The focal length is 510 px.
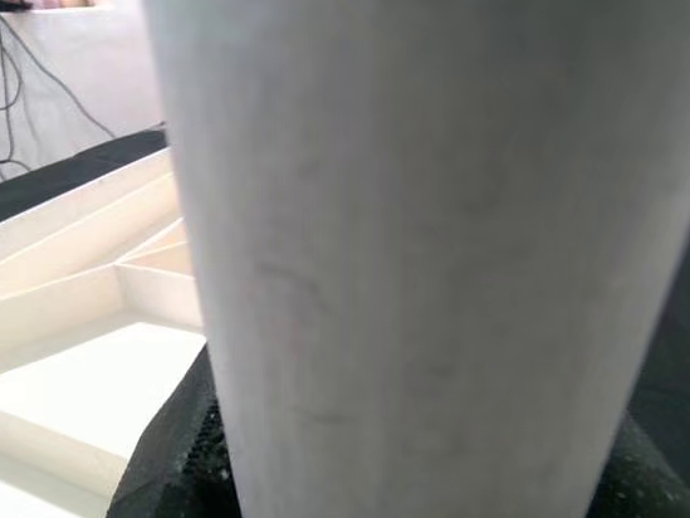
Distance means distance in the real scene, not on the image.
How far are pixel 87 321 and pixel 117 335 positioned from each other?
2.5 cm

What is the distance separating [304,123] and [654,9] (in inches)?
0.99

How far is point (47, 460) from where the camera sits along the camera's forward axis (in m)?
0.205

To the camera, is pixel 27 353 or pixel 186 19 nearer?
pixel 186 19

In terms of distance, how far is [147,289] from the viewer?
30.2 centimetres

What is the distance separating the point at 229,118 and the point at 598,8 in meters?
0.028

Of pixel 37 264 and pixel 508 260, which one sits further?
pixel 37 264

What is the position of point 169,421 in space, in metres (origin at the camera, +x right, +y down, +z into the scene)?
(-0.023, 0.021, 0.066)

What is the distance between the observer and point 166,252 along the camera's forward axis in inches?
12.95

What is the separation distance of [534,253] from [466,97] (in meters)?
0.014

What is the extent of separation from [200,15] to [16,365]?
0.290 meters

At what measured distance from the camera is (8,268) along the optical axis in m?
0.296

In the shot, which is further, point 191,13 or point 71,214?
point 71,214

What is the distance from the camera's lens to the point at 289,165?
0.131 ft

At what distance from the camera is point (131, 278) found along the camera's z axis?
303 mm

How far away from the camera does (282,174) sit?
41 mm

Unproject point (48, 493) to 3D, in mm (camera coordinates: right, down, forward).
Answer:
(-120, 95, 201)

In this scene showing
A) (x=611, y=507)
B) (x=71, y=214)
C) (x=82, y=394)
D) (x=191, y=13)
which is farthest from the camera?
(x=71, y=214)

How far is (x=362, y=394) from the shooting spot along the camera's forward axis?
48 millimetres

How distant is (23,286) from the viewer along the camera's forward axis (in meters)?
0.302

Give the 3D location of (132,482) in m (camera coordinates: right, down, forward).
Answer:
(-0.025, 0.027, 0.060)

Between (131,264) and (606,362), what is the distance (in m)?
0.304

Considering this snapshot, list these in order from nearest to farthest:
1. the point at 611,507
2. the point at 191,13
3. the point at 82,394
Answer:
the point at 191,13
the point at 611,507
the point at 82,394
